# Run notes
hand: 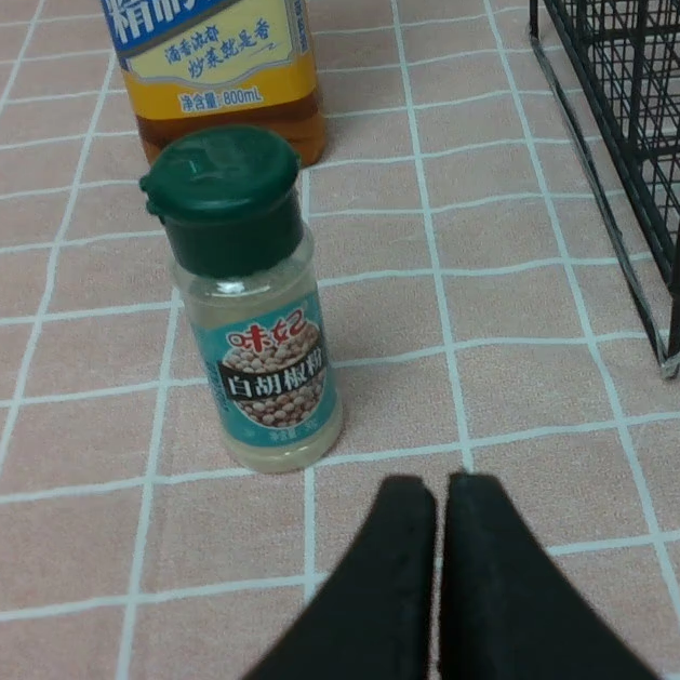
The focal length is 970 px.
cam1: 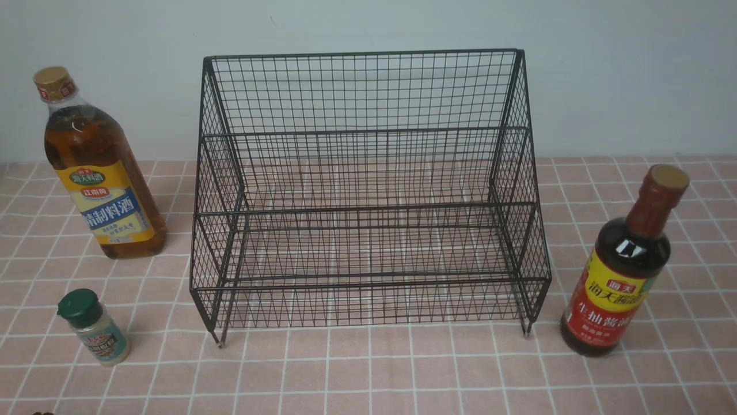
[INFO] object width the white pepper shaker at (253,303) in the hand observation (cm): 3.5
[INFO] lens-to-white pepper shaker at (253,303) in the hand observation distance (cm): 25.3
